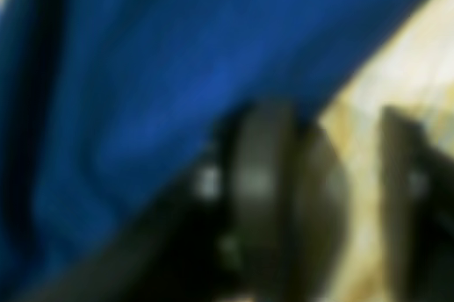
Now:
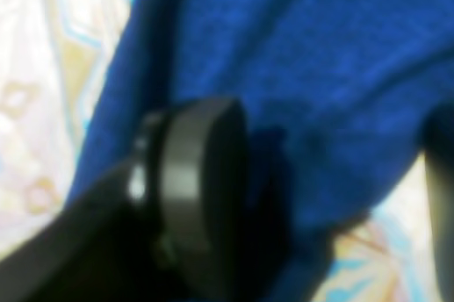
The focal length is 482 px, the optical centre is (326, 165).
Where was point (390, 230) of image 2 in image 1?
hidden
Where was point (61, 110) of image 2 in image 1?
out of view
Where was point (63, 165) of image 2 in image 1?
out of view
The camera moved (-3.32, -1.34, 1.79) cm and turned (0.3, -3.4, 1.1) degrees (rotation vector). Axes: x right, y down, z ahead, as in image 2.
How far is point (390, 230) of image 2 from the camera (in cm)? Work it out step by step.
Match in image 1: hidden, so can't triangulate
Depth ≈ 11.9 cm
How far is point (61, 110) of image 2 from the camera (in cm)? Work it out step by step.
Match in image 1: out of view, so can't triangulate
Depth ≈ 14.6 cm
